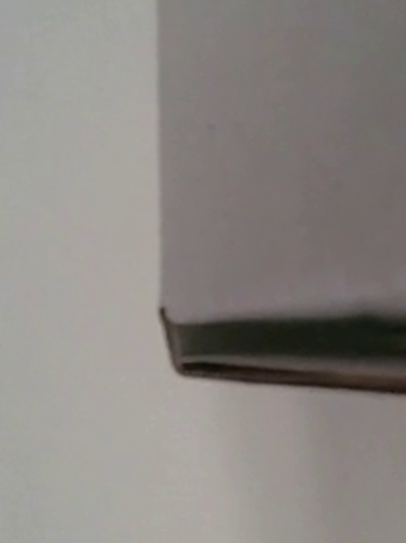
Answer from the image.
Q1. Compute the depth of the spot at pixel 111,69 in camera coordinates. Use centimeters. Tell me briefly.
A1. It's roughly 22.0cm from the lens.

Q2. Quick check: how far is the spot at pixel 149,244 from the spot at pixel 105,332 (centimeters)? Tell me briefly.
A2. Just about 2.9cm.

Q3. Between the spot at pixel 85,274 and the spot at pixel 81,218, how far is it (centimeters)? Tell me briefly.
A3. I get 1.6cm.

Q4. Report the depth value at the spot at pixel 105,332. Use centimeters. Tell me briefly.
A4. I'd say 21.4cm.

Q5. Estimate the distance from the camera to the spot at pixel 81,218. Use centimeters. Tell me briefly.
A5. Maybe 22.4cm.

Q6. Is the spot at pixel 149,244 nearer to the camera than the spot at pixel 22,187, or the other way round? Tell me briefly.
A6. The spot at pixel 149,244, it seems.

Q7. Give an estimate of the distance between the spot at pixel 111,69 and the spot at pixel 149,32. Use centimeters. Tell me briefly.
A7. Straight line: 1.7cm.

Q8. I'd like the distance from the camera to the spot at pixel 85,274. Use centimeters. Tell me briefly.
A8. It's roughly 22.1cm from the lens.

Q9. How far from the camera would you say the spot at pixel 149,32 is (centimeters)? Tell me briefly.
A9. About 21.0cm from the camera.

